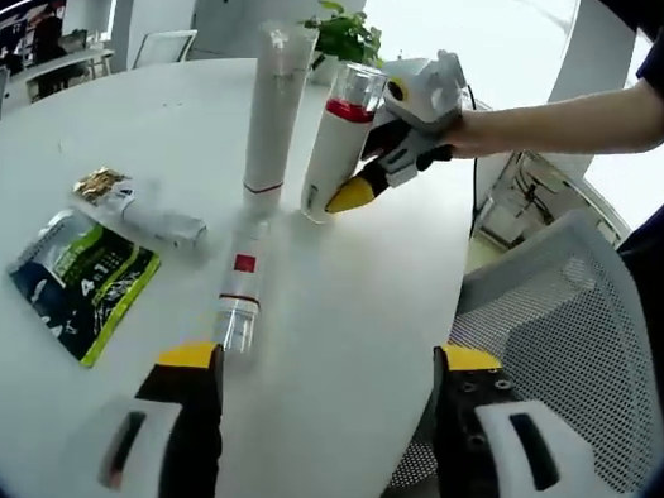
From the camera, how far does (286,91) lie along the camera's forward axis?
0.620 feet

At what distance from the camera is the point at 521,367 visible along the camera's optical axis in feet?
0.592

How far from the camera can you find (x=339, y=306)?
0.223 meters

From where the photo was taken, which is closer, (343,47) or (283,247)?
(283,247)

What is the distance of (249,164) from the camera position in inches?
9.03

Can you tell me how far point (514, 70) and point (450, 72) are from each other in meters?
2.240

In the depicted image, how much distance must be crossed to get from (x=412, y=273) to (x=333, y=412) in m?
0.168

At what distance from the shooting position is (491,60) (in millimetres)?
1476

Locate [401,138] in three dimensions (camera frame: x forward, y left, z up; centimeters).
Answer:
(27.5, -7.9, 12.3)

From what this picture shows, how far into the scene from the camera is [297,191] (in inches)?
12.69

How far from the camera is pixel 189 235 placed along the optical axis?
0.194 meters

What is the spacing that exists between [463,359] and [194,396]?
0.099m

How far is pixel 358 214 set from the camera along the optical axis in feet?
1.062

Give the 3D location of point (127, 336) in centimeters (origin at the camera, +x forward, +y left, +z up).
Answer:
(14.4, 14.7, -6.7)

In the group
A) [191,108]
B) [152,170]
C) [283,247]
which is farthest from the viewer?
[191,108]

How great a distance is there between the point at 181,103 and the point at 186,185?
33.2cm

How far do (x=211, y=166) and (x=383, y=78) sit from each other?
240 mm

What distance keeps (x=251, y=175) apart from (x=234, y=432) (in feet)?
0.702

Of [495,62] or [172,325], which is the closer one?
[172,325]

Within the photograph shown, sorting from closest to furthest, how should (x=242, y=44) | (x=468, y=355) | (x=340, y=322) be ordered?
(x=468, y=355) < (x=340, y=322) < (x=242, y=44)

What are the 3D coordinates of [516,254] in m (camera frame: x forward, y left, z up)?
(0.246, -0.205, -0.010)

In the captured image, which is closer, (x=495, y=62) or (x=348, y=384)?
(x=348, y=384)

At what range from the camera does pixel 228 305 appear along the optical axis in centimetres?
16.4
